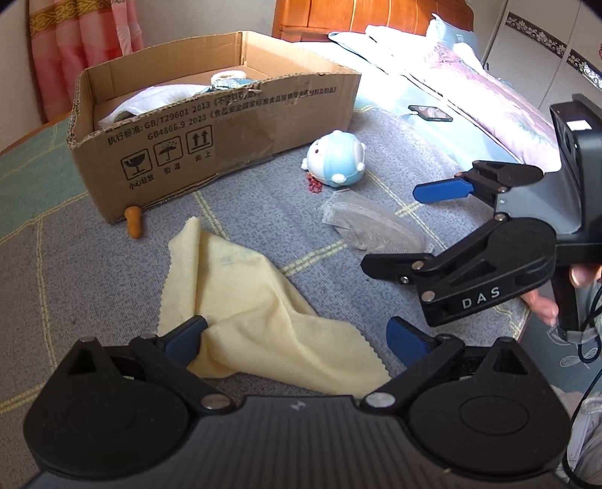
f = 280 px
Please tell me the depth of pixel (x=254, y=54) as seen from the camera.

It's roughly 335 millimetres from the lens.

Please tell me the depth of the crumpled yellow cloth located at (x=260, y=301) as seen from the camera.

It's roughly 156 millimetres from the lens.

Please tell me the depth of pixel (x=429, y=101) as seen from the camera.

It's roughly 742 millimetres from the lens.

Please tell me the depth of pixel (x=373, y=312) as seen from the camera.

It's roughly 172 millimetres from the lens.

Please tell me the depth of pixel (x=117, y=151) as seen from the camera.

It's roughly 140 millimetres from the lens.

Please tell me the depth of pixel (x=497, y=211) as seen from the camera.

It's roughly 143 millimetres from the lens.

